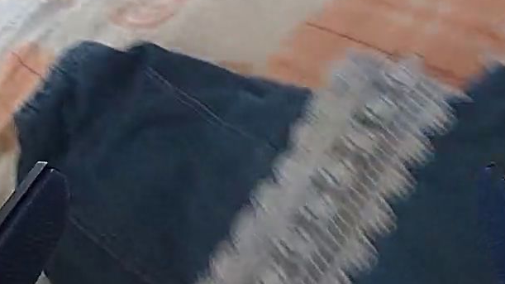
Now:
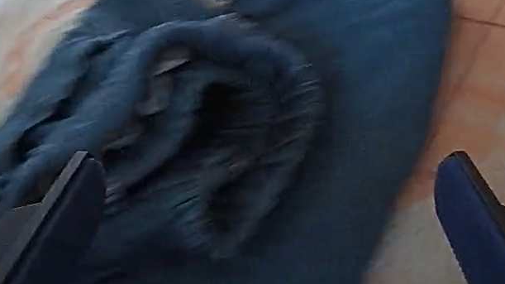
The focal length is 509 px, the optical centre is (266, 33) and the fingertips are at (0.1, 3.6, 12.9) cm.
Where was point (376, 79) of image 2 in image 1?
out of view
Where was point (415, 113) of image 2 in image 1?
out of view
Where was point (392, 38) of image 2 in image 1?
out of view
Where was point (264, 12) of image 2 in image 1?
[490, 135]
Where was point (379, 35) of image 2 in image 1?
out of view
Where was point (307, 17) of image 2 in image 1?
out of view
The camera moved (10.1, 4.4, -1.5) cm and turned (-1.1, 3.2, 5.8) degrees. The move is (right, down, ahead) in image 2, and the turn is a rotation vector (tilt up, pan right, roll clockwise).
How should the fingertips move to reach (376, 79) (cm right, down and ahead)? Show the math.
In image 1: out of view, so can't triangulate
Depth ≈ 19.6 cm
Right of the camera = (x − centre x) × depth ÷ focal length = (376 − 266) × 19.6 ÷ 509 = 4.2 cm
Down from the camera = (y − centre y) × depth ÷ focal length = (79 − 33) × 19.6 ÷ 509 = 1.8 cm
From the fingertips = (right, down, depth) − fingertips = (4.2, 1.8, 19.6) − (0.1, 3.6, 12.9) = (4.1, -1.8, 6.7) cm
Would closing now pinch that exact spot? no
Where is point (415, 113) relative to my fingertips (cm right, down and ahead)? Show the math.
In image 1: out of view, so can't triangulate
Depth ≈ 18.2 cm
Right of the camera ≈ 5.5 cm
Down from the camera ≈ 3.0 cm
From the fingertips = (right, down, depth) − fingertips = (5.5, 3.0, 18.2) − (0.1, 3.6, 12.9) = (5.4, -0.6, 5.3) cm
Would closing now pinch that exact spot? no
